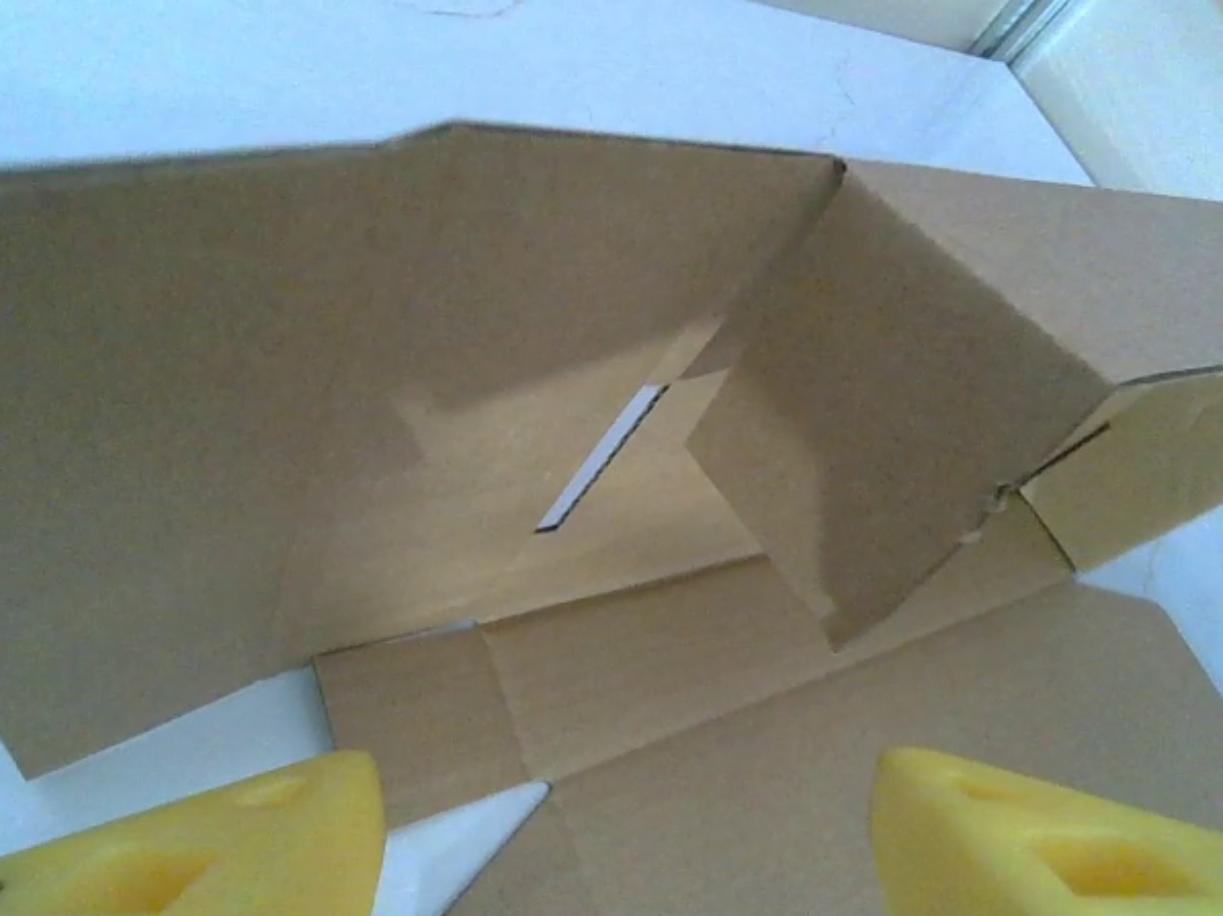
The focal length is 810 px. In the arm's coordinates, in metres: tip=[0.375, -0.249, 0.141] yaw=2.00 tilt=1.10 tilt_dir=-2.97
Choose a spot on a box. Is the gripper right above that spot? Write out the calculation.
Box: at (287, 398)
Where the gripper would land: (396, 908)
Gap right in the picture ≈ -0.047 m
Gap up in the picture ≈ 0.041 m
Picture right, in the arm's axes = (cos(yaw), sin(yaw)) = (cos(2.00), sin(2.00)) = (-0.416, 0.909)
Picture up, in the arm's axes = (-sin(yaw), cos(yaw)) = (-0.909, -0.416)
Move = gap right × picture right + gap up × picture up = -0.047 × (-0.416, 0.909) + 0.041 × (-0.909, -0.416) = (-0.018, -0.060) m
New position = tip + move = (0.375, -0.249) + (-0.018, -0.060) = (0.357, -0.309) m
Distance to move = √((-0.018)² + (-0.060)²) = 0.063 m
Lined up (within 0.02 m)? 0.063 ≥ 0.02, so no
